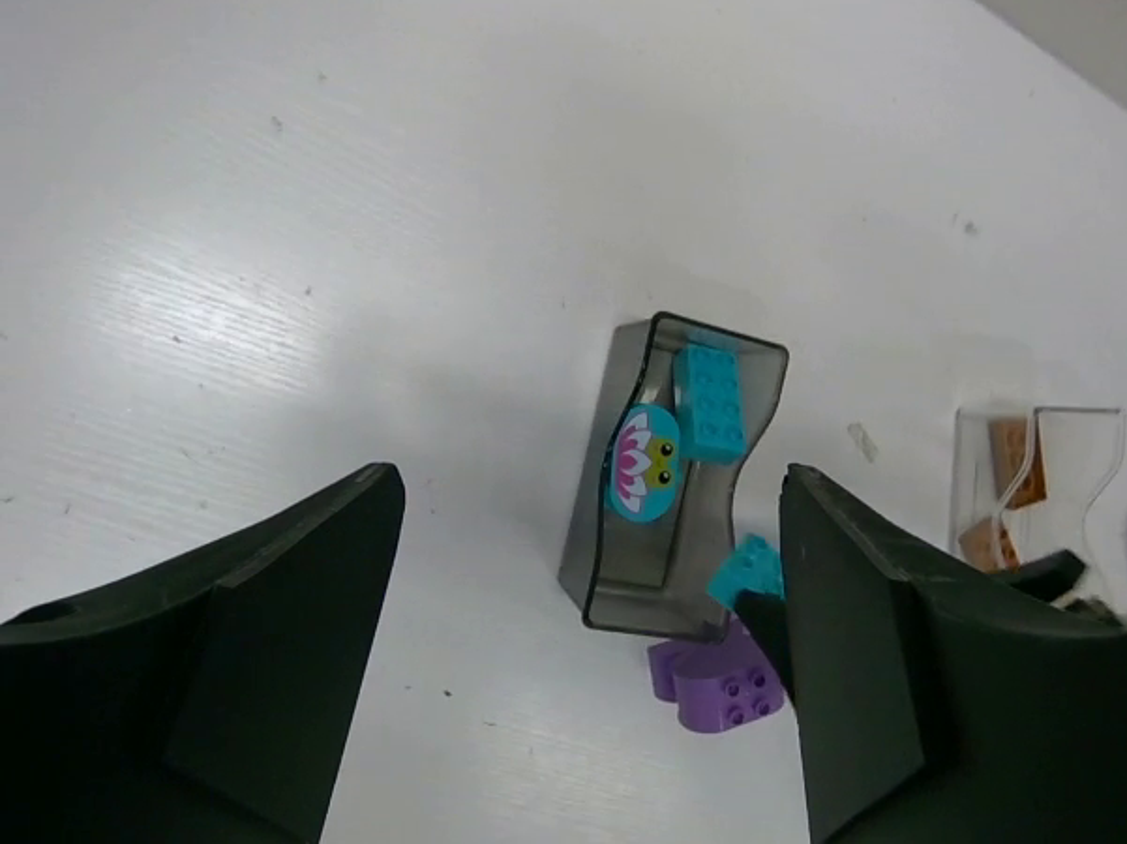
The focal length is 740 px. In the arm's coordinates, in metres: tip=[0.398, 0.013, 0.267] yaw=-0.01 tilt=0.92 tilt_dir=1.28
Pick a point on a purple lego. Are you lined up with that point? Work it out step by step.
Purple lego: at (722, 685)
Going straight down, the gripper lands at: (427, 427)
Offset right in the picture ~ 0.147 m
Offset up in the picture ~ -0.137 m
Picture right, in the arm's axes = (cos(yaw), sin(yaw)) = (cos(-0.01), sin(-0.01)) = (1.000, -0.010)
Picture up, in the arm's axes = (-sin(yaw), cos(yaw)) = (0.010, 1.000)
Move = offset right * picture right + offset up * picture up = 0.147 * (1.000, -0.010) + (-0.137) * (0.010, 1.000) = (0.146, -0.138) m
Target = tip + move = (0.398, 0.013) + (0.146, -0.138) = (0.544, -0.125) m
Length of the move = sqrt(0.146**2 + (-0.138)**2) = 0.201 m
Lined up (within 0.02 m)? 0.201 >= 0.02, so no
